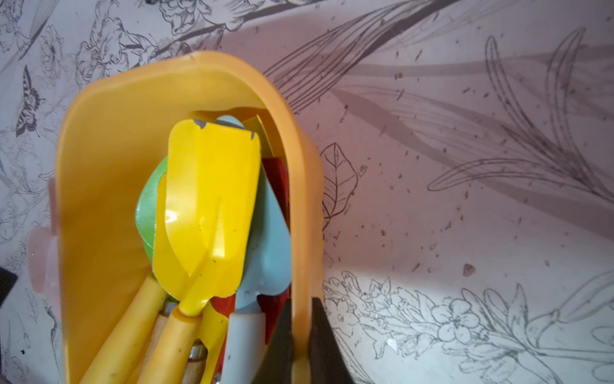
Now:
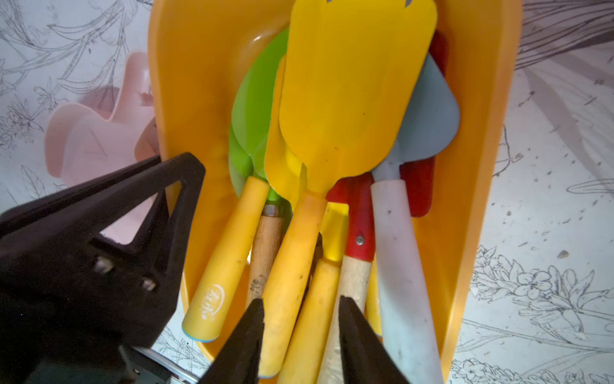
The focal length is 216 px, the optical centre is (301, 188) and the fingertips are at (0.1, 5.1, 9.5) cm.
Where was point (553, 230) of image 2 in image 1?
[439, 241]
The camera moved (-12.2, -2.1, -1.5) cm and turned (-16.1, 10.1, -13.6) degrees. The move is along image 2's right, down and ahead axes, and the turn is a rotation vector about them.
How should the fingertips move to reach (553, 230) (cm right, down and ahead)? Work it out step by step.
Match in image 1: (439, 241)
Lens distortion: small
With the camera's turn undone = (439, 241) rotated by (16.1, -10.1, 13.6) degrees = (379, 201)
Parallax in x = 379 - 553 = -174 px
Pixels from centre = 379 - 301 = 78 px
Depth = (focal length × move right - pixels from centre × move ahead) / parallax = (216 × (-12.2) - 78 × (-1.5)) / (-174) = (-2635.2 - (-117)) / (-174) = -2518.2 / (-174) = 14.5 cm
Right of the camera = (x - centre x) × depth / focal length = (553 - 301) × 14.5 / 216 = 16.9 cm
Down from the camera = (y - centre y) × depth / focal length = (230 - 188) × 14.5 / 216 = 2.8 cm
From the fingertips = (right, down, depth) - fingertips = (16.9, 2.8, 14.5) - (0.1, 5.1, 9.5) = (16.8, -2.3, 5.0) cm
Between the fingers? no
